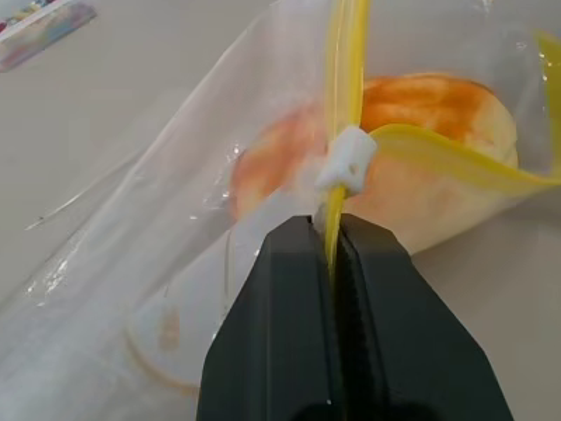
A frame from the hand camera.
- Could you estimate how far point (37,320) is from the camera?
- 21.1 cm
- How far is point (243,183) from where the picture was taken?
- 17.9 cm
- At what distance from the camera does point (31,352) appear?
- 20.1 cm
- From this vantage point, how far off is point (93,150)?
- 27.9 cm
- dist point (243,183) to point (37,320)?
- 10.2 cm
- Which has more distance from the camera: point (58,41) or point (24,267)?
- point (58,41)
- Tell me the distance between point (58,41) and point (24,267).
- 22.3 cm
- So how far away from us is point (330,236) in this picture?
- 8.6 cm
